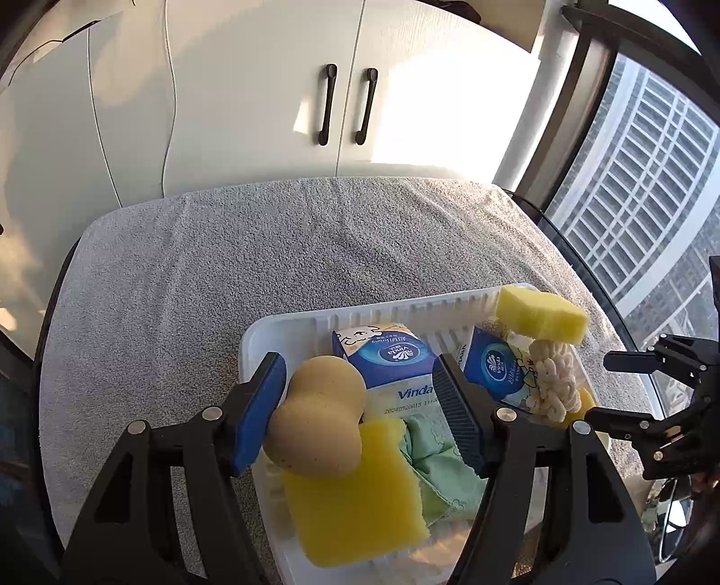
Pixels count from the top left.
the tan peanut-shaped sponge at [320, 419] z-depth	0.085 meters
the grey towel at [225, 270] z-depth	0.231 meters
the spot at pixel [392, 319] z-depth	0.201 meters
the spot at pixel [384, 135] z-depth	0.411 meters
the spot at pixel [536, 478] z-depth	0.146 meters
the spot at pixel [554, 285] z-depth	0.296 meters
